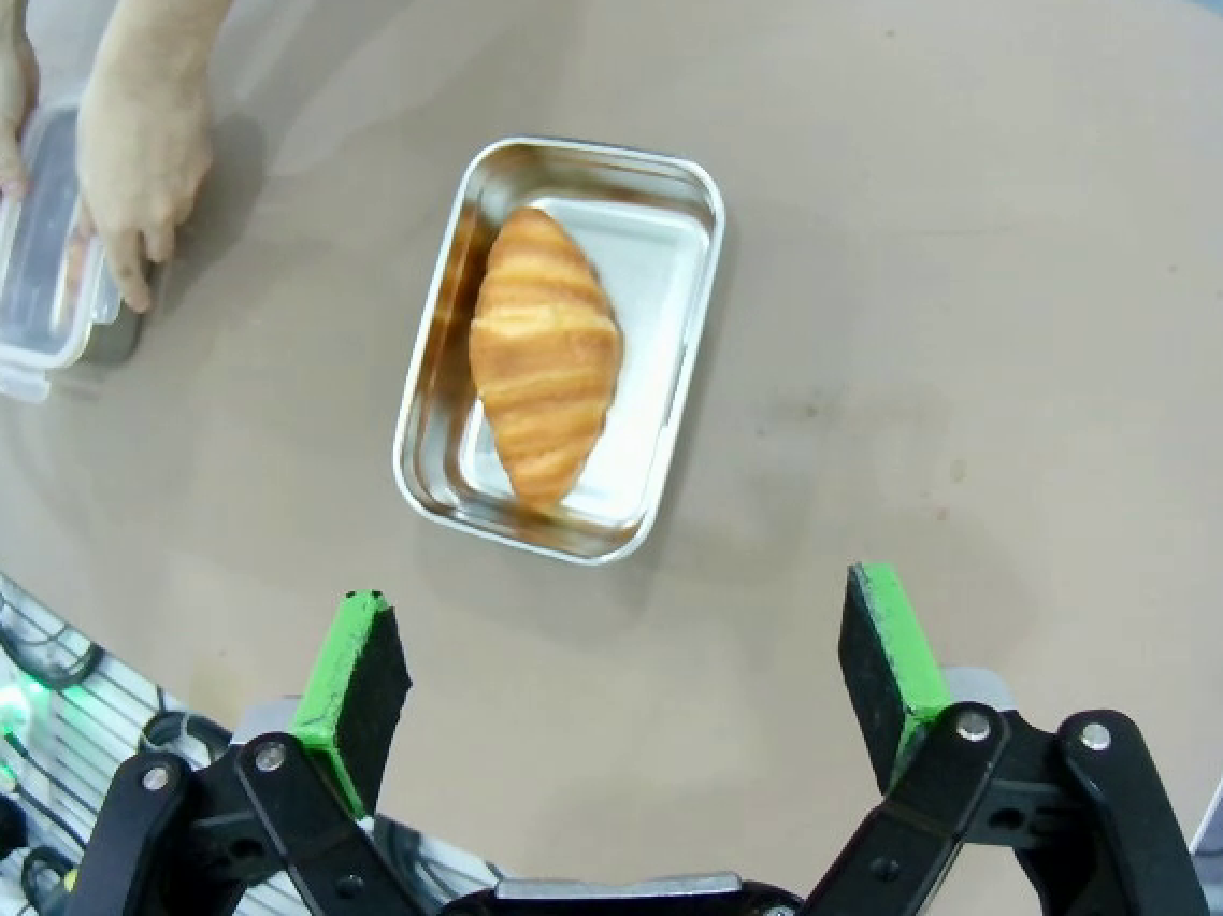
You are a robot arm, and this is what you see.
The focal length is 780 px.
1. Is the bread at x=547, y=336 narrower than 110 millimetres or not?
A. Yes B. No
A
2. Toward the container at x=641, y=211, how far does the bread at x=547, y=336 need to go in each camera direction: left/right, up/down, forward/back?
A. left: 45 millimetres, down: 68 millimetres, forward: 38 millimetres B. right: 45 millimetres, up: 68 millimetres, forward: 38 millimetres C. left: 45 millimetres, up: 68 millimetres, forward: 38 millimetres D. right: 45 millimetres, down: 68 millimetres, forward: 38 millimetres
B
